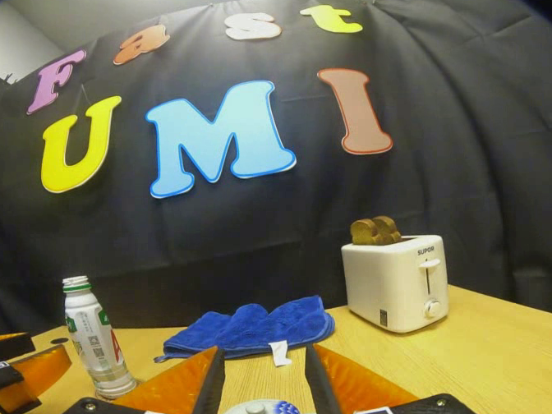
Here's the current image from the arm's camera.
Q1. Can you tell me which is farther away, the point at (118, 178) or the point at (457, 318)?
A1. point at (118, 178)

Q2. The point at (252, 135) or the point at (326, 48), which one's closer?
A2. point at (252, 135)

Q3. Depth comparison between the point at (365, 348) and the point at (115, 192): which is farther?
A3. point at (115, 192)

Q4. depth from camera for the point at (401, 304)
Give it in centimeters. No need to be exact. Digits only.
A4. 34

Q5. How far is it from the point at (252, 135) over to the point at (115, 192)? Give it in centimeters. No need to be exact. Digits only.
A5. 43

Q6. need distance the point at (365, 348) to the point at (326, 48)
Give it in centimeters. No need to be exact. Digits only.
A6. 107

